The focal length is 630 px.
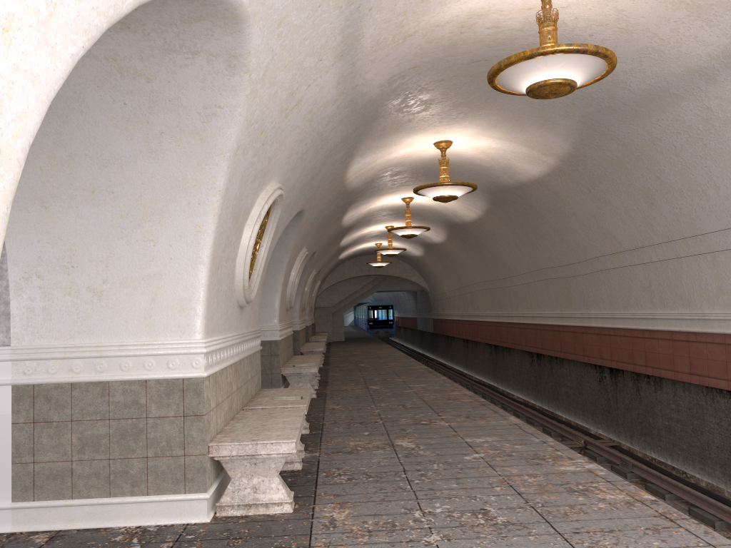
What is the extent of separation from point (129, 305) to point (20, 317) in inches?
28.9

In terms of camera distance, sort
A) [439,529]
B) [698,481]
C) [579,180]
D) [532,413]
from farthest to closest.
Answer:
[532,413], [579,180], [698,481], [439,529]

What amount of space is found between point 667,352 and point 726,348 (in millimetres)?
1355

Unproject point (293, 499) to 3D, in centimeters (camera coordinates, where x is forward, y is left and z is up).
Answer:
(472, 53, -168)

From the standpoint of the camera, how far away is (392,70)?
6182 mm

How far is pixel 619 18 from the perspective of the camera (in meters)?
5.64

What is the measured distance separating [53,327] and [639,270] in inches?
319

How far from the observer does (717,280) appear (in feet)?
25.0

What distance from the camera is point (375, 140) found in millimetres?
8692

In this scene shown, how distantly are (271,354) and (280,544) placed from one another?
21.6ft

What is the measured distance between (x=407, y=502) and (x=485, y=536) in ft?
2.78

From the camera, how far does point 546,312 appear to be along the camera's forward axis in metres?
13.9

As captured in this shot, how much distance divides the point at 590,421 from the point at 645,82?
24.2 feet

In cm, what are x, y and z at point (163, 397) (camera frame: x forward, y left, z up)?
(433, 138, -84)

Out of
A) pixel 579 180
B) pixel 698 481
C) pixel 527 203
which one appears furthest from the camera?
pixel 527 203

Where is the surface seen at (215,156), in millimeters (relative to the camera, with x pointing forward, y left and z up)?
(4074, 962, 756)

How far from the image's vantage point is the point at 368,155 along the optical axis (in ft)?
30.7

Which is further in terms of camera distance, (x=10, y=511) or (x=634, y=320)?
(x=634, y=320)

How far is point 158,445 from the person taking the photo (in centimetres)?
430

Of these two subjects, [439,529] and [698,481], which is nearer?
[439,529]

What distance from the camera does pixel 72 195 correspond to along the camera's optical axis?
418cm

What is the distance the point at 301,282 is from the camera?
1620 cm
